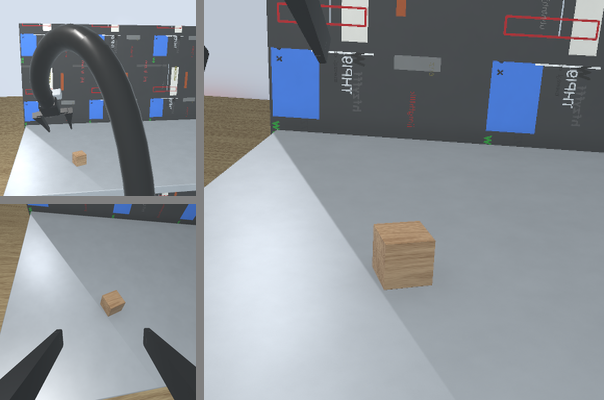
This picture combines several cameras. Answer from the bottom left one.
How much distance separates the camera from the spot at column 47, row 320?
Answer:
353 mm
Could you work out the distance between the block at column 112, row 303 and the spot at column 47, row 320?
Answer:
175 mm
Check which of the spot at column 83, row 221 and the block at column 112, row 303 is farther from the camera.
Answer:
the spot at column 83, row 221
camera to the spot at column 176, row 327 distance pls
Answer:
385 mm
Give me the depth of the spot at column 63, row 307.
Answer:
379 mm
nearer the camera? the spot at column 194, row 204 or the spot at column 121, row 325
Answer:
the spot at column 121, row 325
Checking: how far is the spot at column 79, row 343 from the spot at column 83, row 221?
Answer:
571 mm
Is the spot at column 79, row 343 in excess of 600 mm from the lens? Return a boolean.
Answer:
false
